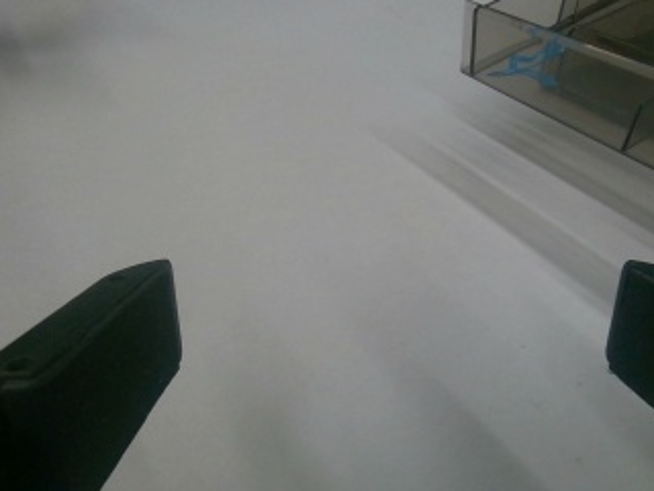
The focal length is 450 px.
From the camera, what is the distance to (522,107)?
229 millimetres

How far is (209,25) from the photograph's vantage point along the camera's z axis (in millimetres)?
350

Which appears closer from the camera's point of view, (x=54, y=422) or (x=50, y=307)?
(x=54, y=422)

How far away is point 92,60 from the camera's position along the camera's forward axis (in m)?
0.322

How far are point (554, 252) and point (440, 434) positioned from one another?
0.272 ft

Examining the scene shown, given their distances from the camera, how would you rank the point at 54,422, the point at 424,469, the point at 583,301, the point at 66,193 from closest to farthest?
1. the point at 54,422
2. the point at 424,469
3. the point at 583,301
4. the point at 66,193

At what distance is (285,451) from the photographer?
12.4 centimetres

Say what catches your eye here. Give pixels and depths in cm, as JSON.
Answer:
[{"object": "drawer", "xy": [650, 84], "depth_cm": 12.6}]

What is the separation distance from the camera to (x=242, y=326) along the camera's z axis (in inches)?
6.07

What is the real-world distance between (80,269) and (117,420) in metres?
0.128

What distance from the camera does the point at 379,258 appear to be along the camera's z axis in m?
0.169

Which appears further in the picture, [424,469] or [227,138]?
[227,138]

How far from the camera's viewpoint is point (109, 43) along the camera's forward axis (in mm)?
342

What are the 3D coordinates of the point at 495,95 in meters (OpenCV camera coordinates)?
(0.093, -0.082, 0.239)

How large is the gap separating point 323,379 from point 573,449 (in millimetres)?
72

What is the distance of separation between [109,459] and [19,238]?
16.5 cm

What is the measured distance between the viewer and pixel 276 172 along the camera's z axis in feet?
0.695

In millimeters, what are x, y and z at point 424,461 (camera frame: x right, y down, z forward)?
(26, 58, 119)
